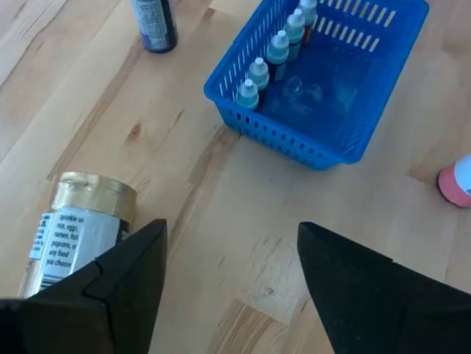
Q: lateral offset of the blue bottle @ (148,21) from the end effector's fingertips.
=> My estimate is 0.057 m to the left.
Determine the vertical component, in the gripper camera image, of the blue bottle @ (148,21)'s offset from the gripper's pointing line.
=> That's 0.087 m up, gripper frame.
Please say distance from gripper finger tip until the gold-lidded tin @ (85,224).
=> 0.117 m in a straight line.
what's the forward distance to the blue bottle @ (148,21) from the fingertips along the approach axis
=> 0.203 m from the fingertips.
